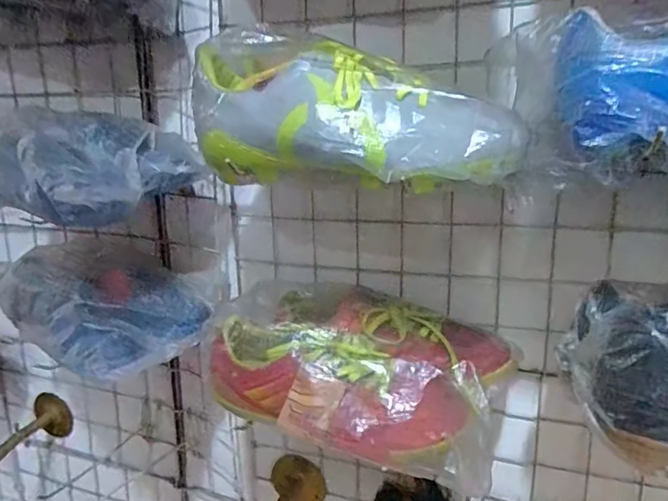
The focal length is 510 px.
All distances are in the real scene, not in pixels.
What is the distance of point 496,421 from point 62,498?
2.347ft

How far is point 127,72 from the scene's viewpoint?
59.8 cm

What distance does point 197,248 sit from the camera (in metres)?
0.581

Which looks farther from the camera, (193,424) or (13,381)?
(13,381)

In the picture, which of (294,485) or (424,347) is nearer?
(424,347)

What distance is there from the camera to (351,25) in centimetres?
50.3

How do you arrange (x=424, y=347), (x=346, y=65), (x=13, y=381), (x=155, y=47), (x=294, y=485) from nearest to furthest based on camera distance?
(x=346, y=65), (x=424, y=347), (x=155, y=47), (x=294, y=485), (x=13, y=381)

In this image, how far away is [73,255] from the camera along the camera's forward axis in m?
0.556

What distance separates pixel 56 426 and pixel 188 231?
0.437 metres

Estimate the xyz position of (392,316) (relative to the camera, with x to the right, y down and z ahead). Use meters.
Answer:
(0.053, 0.059, 0.457)

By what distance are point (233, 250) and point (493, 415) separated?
0.348m

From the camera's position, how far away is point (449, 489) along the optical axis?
1.797ft

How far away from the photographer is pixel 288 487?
2.173 feet

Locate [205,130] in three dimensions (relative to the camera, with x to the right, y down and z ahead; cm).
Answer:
(-9.7, -9.1, 38.3)

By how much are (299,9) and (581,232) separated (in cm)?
35.7

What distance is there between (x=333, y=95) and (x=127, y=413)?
0.611m

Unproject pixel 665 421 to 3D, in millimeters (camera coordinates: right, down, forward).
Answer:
(210, 108, 322)

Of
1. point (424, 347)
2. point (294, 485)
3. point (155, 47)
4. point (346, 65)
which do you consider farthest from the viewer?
point (294, 485)

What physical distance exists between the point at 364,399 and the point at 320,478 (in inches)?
12.31

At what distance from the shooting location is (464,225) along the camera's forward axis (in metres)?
0.511

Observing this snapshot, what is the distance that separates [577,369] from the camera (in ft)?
1.247

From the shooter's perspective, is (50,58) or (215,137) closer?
(215,137)

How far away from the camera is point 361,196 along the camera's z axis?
533mm
